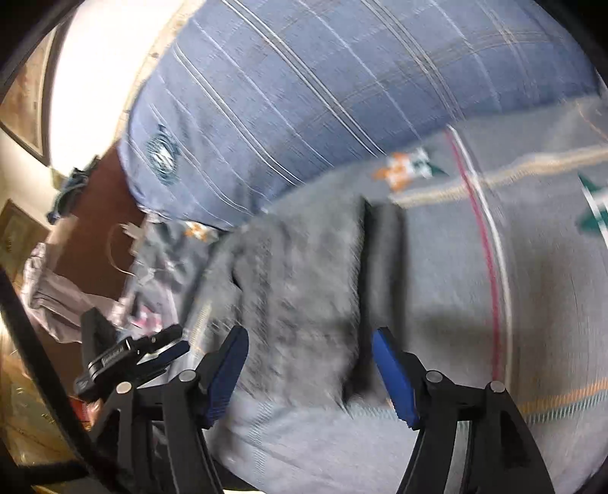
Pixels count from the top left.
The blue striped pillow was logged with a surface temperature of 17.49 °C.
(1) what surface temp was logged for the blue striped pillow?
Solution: 17.49 °C
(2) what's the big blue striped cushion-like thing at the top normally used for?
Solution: It's normally used to rest your head on while lying down.
(3) 9 cm — is the spot at <296, 289> closer than that to the camera?
Solution: Nope
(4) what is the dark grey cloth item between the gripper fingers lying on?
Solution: the patterned bedsheet
(5) Please identify which of point <253, 312> and point <165, 278> is nearest the camera.
Solution: Point <253, 312>
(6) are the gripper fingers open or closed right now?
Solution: open
